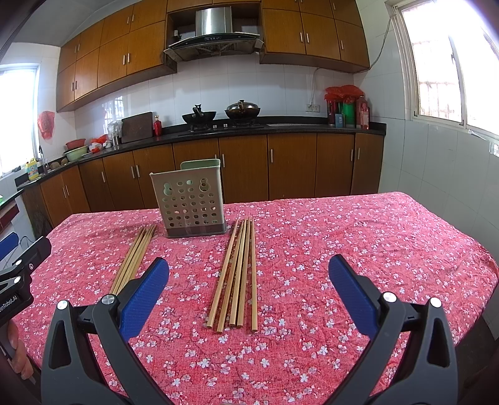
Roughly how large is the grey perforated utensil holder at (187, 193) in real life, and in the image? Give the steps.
True size: about 15.6 cm
Opposite edges: (184, 161), (191, 236)
Size in pixels = sqrt((191 - 184)^2 + (236 - 161)^2) = 75 px
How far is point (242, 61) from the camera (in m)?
1.640
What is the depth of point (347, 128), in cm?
153.4
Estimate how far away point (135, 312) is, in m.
0.066
